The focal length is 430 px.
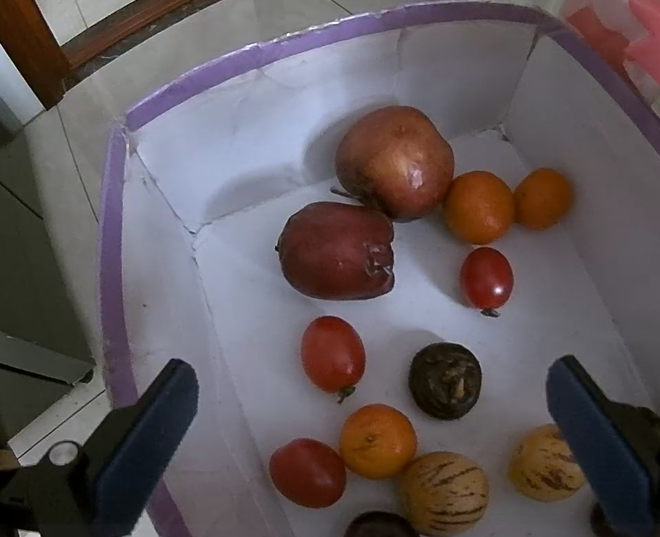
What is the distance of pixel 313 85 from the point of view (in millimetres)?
209

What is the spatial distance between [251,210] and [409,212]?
103 mm

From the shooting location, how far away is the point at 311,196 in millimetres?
274

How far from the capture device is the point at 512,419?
220mm

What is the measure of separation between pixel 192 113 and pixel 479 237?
174 mm

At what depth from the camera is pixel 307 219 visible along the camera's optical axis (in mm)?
219

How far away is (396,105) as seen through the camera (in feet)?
0.796

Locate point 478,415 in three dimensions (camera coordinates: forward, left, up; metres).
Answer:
(0.223, -0.083, -0.085)

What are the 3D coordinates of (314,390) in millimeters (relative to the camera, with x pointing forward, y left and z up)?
(232, 9, -68)

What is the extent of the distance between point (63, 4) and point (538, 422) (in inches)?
72.84

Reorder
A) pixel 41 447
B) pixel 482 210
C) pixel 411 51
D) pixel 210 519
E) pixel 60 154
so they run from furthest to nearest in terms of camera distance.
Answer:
pixel 60 154 → pixel 41 447 → pixel 482 210 → pixel 411 51 → pixel 210 519

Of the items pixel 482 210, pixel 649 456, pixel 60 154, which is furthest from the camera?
pixel 60 154

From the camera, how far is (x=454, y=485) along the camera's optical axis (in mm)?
174

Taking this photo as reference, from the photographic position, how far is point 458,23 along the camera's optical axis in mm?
196

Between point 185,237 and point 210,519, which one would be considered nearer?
point 210,519

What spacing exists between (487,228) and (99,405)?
2.466 feet

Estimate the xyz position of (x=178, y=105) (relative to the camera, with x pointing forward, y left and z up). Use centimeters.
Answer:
(17.8, 7.2, 7.4)

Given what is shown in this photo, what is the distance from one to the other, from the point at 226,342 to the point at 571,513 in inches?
9.22

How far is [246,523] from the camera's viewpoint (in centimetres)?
16.2

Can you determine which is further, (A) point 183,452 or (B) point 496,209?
(B) point 496,209

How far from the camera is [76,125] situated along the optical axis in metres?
0.913

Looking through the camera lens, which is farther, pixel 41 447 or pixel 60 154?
pixel 60 154

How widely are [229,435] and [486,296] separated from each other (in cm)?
15.8
